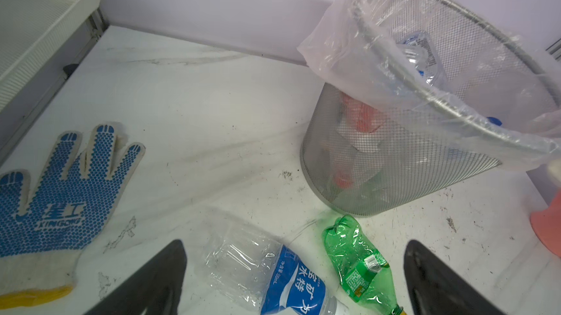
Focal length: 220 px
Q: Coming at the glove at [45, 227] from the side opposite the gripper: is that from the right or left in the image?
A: Left.
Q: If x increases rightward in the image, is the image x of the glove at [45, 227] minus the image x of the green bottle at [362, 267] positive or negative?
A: Negative.
